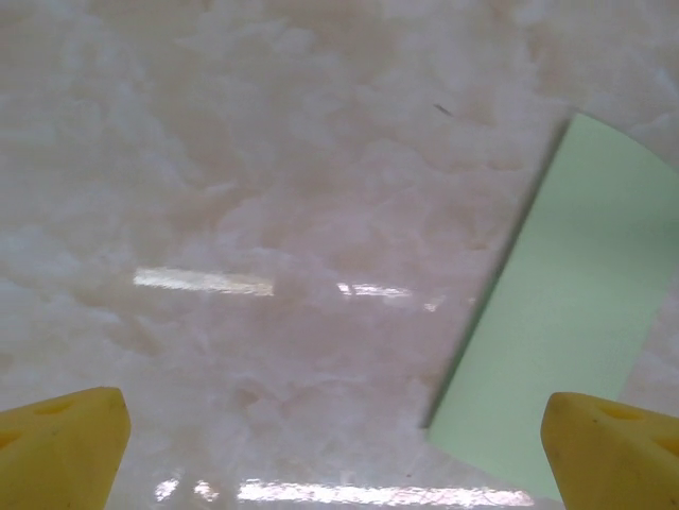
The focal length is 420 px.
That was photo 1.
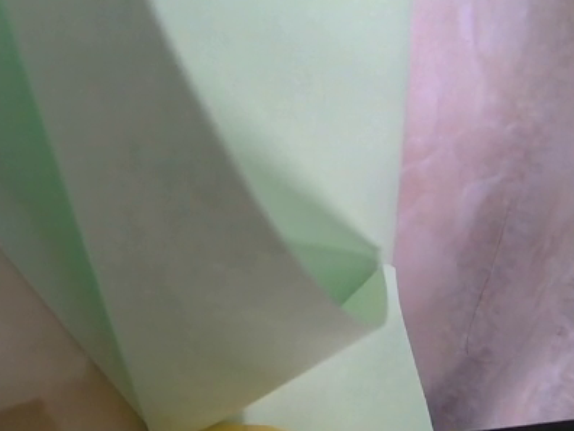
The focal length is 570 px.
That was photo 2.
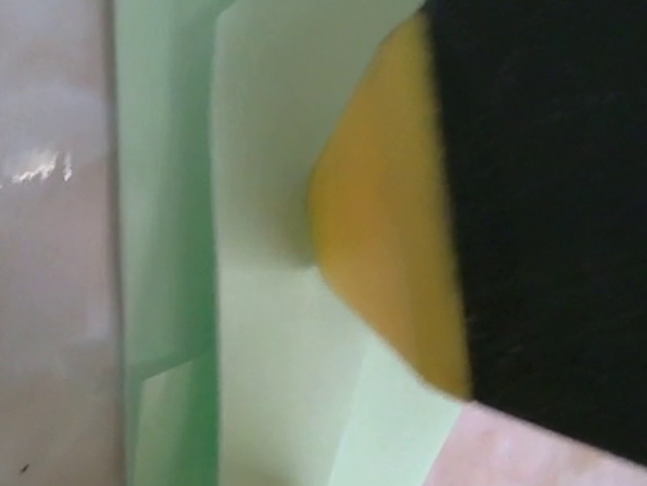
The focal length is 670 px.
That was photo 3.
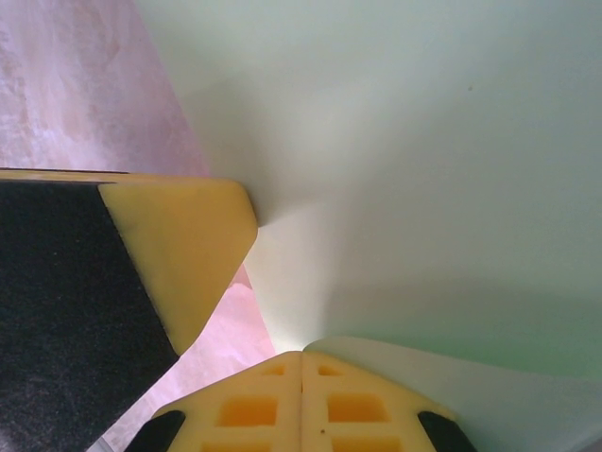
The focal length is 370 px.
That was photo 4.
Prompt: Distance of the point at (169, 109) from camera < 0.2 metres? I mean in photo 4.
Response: yes

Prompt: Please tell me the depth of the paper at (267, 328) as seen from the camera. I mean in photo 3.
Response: 0.104 metres

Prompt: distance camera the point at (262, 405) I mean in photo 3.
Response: 0.104 metres

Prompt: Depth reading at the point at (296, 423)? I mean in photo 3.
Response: 0.108 metres

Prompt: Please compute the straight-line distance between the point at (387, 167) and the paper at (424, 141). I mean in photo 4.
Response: 0.009 metres

